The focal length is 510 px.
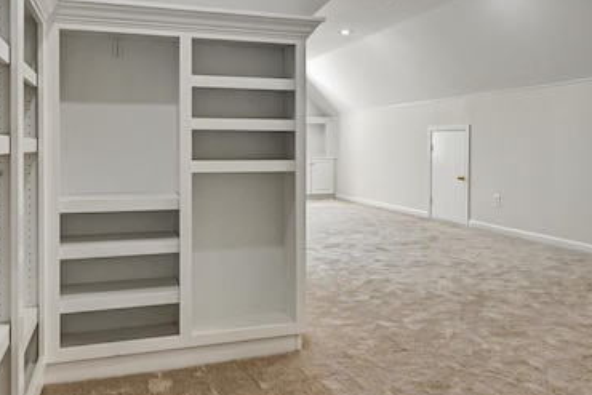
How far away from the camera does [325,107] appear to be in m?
10.9

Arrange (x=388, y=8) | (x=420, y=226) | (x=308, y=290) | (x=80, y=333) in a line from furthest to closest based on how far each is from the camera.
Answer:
(x=420, y=226) > (x=388, y=8) > (x=308, y=290) > (x=80, y=333)

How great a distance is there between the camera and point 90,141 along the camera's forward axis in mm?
2679

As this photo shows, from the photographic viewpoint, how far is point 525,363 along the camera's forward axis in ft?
9.16

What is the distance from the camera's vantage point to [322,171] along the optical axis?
10.9 meters

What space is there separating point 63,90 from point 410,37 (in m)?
5.06

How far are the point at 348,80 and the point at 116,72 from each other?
22.3 ft

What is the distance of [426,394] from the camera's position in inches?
96.8

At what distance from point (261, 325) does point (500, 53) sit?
4.50 meters

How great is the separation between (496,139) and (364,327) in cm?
422

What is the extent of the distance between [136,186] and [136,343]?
816 millimetres

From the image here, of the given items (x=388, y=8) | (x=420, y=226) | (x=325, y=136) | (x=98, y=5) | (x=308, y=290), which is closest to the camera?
(x=98, y=5)

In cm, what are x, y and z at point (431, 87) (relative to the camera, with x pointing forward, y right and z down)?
(734, 198, -163)

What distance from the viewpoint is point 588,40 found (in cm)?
477

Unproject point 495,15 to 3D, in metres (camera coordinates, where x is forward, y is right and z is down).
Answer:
(5.22, 2.10, -1.93)

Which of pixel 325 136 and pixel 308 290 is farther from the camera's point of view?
pixel 325 136

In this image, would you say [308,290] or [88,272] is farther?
[308,290]

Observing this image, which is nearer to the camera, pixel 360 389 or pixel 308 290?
pixel 360 389

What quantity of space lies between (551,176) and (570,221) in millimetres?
535

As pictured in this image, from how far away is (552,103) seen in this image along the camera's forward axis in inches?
226

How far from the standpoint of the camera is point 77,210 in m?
2.42

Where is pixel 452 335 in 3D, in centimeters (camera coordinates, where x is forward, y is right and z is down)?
(320, 95, 82)

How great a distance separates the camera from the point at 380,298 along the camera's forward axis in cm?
395
